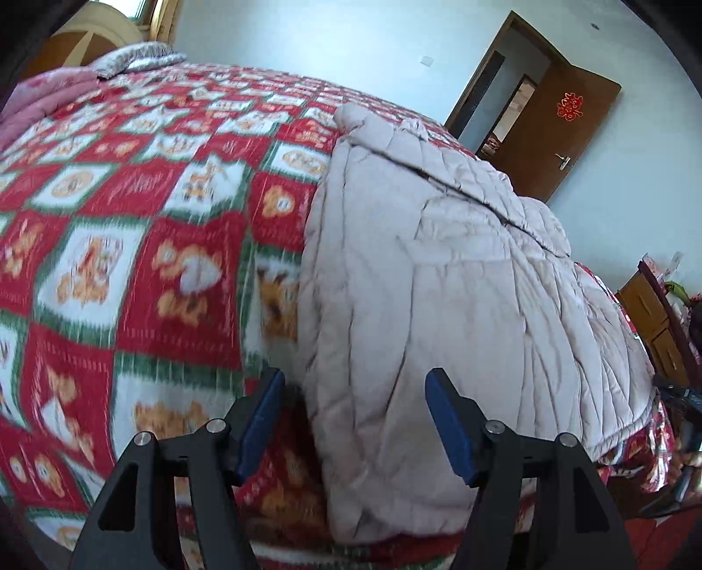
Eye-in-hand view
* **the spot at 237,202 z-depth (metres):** 0.175
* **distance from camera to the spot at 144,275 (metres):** 0.124
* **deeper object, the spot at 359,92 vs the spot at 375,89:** spot at 375,89
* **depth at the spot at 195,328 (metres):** 0.125
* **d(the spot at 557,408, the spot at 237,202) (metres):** 0.287
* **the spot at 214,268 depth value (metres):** 0.144
